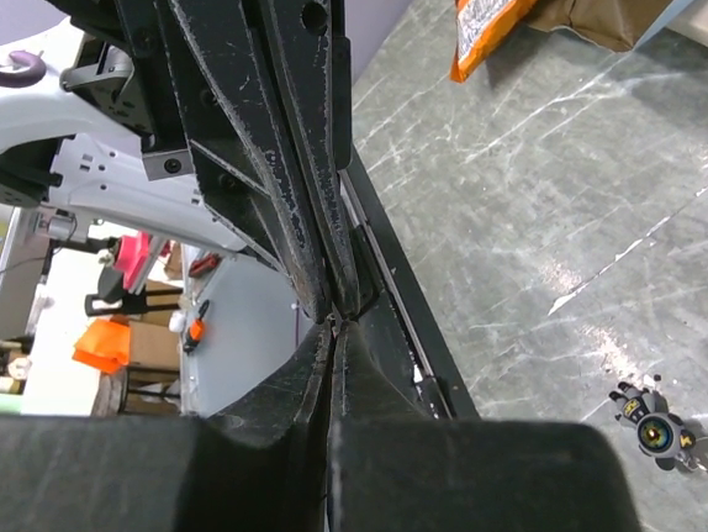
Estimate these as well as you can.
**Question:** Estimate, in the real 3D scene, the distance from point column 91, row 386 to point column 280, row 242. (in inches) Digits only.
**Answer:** 100.4

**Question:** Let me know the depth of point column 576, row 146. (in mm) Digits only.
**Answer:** 415

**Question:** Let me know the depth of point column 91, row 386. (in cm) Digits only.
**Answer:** 230.4

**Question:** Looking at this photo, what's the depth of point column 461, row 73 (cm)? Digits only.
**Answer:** 49.2

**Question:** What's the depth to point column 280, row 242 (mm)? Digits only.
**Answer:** 150

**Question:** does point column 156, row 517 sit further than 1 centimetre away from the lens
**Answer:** yes

